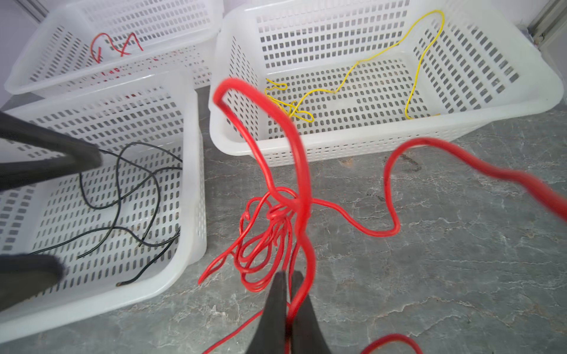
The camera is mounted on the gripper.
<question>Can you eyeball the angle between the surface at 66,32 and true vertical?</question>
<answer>about 16 deg</answer>
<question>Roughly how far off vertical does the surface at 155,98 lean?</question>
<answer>about 14 deg</answer>
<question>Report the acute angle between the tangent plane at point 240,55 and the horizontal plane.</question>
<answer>about 76 deg</answer>
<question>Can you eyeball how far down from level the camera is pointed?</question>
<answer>about 64 deg</answer>
